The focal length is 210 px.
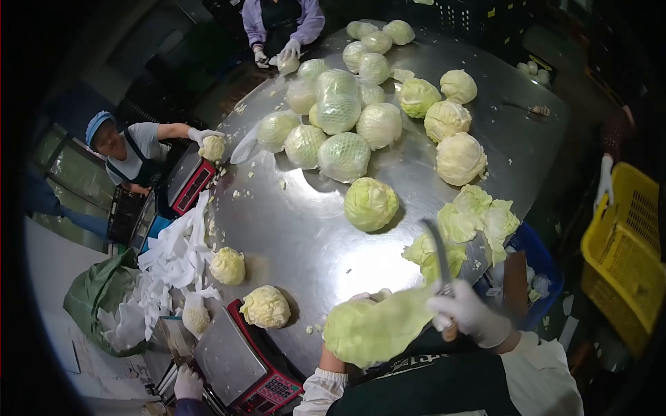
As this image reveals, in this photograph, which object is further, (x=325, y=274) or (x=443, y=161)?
(x=325, y=274)

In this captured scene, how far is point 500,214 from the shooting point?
0.433m

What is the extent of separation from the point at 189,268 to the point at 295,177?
62.9 centimetres

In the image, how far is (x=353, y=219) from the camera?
0.456m

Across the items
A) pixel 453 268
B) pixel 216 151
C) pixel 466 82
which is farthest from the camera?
pixel 216 151

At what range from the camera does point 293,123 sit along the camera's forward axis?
0.632 meters

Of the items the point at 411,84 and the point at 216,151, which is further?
the point at 216,151

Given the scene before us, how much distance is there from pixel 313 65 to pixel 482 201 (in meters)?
0.785

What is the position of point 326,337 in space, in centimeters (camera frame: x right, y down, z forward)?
(-4.9, 21.5, 32.4)

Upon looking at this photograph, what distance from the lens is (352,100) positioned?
20.47 inches

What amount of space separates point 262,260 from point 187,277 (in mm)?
439

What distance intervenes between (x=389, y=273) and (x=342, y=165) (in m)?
0.276

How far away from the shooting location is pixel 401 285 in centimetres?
45.7

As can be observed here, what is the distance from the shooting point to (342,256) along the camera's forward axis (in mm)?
532

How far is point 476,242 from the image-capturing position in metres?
0.449

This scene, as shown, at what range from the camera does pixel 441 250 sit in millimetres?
266

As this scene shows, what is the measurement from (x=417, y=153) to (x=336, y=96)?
10.93 inches

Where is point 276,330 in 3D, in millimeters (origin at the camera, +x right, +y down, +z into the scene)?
(-234, 349, 537)

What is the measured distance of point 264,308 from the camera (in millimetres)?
450

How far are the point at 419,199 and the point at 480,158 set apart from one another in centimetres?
19.0

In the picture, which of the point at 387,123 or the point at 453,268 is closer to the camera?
the point at 453,268

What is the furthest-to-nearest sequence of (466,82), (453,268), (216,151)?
(216,151) → (466,82) → (453,268)

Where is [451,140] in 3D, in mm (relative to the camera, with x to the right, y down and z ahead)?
(223, -169, 437)
